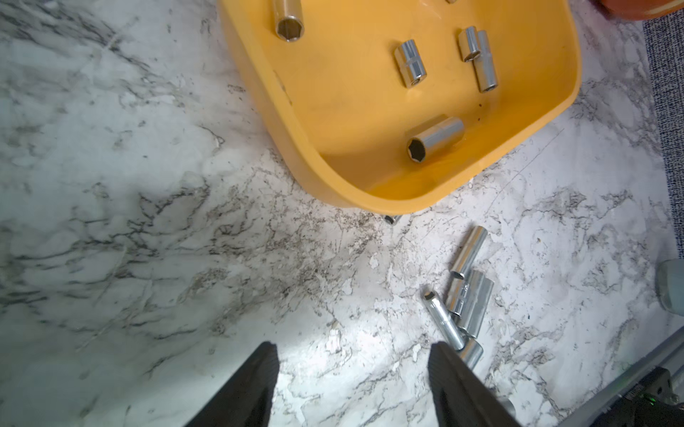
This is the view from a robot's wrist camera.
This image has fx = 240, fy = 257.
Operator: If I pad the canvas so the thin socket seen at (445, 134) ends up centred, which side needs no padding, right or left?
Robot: left
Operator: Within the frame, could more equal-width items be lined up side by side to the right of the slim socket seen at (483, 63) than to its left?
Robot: no
